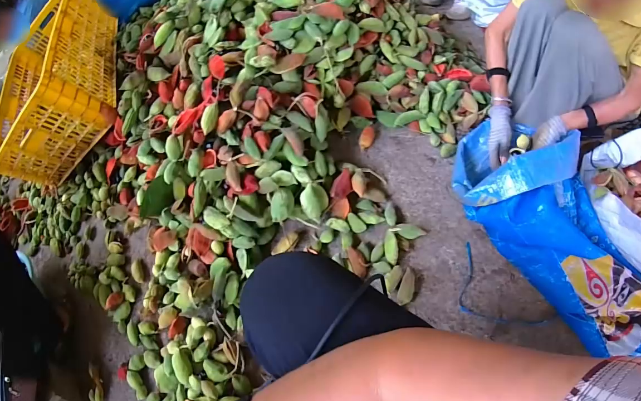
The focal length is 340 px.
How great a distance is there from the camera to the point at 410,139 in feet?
3.306

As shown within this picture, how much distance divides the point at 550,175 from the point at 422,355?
0.573 meters

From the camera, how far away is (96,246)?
918mm

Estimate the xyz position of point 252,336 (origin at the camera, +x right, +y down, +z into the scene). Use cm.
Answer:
(-7.3, 13.2, 32.2)

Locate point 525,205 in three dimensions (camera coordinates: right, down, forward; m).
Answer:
(0.414, 0.004, 0.609)

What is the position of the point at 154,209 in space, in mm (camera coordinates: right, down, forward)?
(-441, 15, 829)

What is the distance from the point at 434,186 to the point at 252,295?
2.320 feet

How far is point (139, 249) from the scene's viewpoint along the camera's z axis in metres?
0.912

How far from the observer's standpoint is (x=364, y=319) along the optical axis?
0.296 metres

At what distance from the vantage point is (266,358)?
1.020 ft

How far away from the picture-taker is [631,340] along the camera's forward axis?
52.9cm

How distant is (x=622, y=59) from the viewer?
541 mm

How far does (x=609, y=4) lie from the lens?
1.500 ft

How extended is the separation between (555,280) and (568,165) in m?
0.269

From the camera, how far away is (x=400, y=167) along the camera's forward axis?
0.959 metres
